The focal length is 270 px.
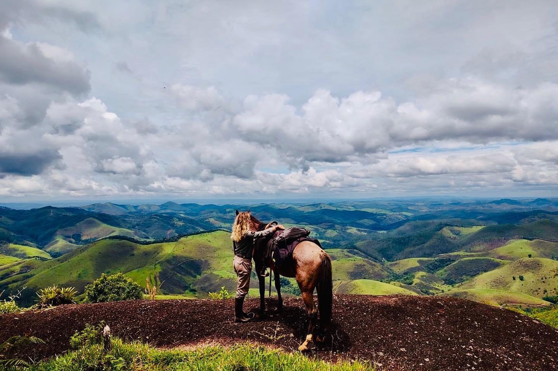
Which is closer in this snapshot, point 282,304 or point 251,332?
point 251,332

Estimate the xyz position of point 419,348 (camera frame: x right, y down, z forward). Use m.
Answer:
(4.27, 4.95, 8.33)

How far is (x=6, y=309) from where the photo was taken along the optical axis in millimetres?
12797

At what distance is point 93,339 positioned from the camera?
7.47m

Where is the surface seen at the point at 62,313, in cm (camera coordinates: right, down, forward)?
(-828, 490, 1051)

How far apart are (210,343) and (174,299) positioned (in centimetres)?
539

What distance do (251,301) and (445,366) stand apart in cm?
734

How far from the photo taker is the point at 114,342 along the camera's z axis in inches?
272

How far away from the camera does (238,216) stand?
9.81m

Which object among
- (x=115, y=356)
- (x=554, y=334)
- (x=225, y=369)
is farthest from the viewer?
(x=554, y=334)

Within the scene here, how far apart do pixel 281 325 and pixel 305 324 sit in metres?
0.81

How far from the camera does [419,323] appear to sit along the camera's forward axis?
949 centimetres

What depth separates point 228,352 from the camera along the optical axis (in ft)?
22.6

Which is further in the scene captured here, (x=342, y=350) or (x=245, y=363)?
(x=342, y=350)

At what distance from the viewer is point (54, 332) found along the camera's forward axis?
9352mm

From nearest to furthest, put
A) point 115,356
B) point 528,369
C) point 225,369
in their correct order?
1. point 225,369
2. point 115,356
3. point 528,369

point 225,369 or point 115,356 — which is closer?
point 225,369

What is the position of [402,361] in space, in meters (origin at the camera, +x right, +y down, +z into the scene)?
(3.52, 5.03, 7.84)

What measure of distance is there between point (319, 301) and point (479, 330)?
5.75 meters

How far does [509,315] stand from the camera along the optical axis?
33.8ft

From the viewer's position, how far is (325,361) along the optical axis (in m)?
7.48

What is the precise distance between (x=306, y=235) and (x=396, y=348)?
4.31m

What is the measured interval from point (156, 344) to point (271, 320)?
12.3 ft
